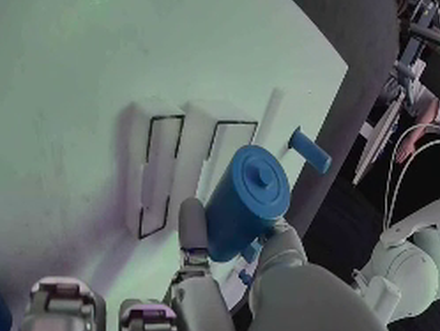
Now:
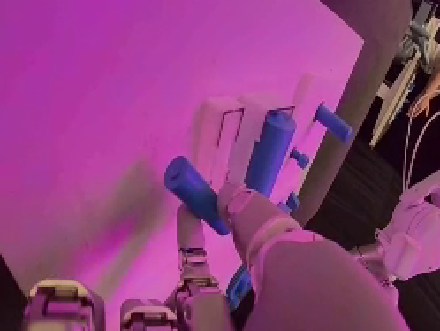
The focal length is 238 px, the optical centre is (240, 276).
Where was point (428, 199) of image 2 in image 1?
[410, 239]
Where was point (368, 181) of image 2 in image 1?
[349, 220]
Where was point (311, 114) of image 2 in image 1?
[286, 138]
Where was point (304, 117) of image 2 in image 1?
[276, 141]
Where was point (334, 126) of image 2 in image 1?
[313, 155]
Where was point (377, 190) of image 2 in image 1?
[358, 228]
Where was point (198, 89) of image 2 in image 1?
[123, 86]
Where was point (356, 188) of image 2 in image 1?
[337, 226]
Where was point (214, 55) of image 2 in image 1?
[145, 44]
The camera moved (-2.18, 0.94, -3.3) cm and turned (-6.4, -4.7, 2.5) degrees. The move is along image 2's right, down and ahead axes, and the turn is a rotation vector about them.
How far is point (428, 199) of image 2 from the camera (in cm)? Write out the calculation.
In image 1: (410, 239)
Lens distortion: too large to triangulate
Estimated depth ≈ 30.8 cm
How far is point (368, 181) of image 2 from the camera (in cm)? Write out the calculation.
In image 1: (349, 220)
Lens distortion: too large to triangulate
Estimated depth ≈ 170.9 cm
